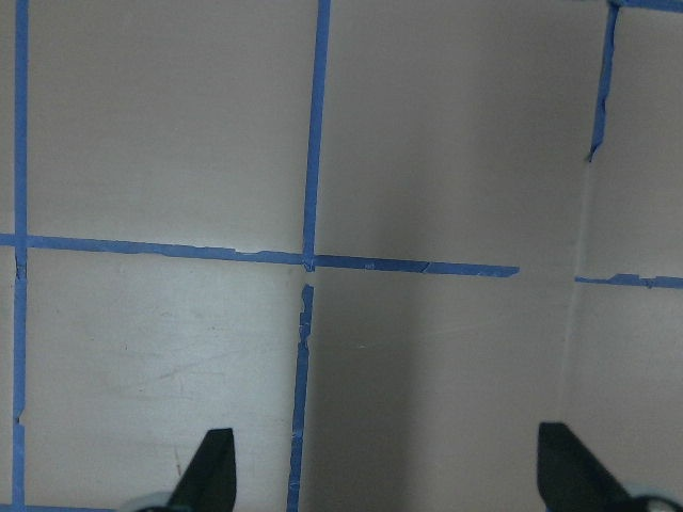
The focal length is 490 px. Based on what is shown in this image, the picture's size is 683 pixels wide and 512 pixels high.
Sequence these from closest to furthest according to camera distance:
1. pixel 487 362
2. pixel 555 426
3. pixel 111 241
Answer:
pixel 555 426 < pixel 111 241 < pixel 487 362

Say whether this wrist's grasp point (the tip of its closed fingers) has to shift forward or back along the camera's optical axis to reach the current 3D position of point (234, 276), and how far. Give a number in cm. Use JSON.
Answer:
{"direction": "forward", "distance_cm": 26.6}

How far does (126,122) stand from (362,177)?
200 millimetres

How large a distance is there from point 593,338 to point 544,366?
0.169 feet

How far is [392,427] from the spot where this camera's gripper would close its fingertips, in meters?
0.306

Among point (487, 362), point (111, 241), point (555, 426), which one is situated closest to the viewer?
point (555, 426)

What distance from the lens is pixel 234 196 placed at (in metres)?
0.419

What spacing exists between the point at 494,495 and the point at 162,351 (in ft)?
1.086

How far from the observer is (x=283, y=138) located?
0.417 meters

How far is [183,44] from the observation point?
0.404 meters

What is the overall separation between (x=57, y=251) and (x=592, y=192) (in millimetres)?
464

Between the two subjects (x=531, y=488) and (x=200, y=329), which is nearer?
(x=200, y=329)

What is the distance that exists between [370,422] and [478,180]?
0.236 m

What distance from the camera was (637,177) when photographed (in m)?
0.438

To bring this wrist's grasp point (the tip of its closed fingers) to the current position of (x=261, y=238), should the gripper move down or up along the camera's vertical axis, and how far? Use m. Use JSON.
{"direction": "up", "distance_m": 0.074}

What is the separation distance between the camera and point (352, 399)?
444 millimetres

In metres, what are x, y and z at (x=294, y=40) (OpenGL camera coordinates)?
(-0.042, 0.180, -0.409)

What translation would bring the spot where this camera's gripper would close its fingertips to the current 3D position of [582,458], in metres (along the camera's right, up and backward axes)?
(0.046, 0.008, 0.039)

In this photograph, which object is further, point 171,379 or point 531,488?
point 531,488

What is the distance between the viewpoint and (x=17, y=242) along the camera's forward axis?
0.413 m

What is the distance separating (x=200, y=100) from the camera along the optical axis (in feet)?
1.344

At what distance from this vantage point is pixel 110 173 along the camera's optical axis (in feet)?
1.350

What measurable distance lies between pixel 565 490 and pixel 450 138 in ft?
1.120

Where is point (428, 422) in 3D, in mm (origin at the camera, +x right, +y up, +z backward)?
(76, -150, -451)

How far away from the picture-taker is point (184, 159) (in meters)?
0.414

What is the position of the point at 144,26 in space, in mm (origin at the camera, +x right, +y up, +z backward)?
(-162, 188, -401)

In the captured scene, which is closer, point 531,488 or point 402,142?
point 402,142
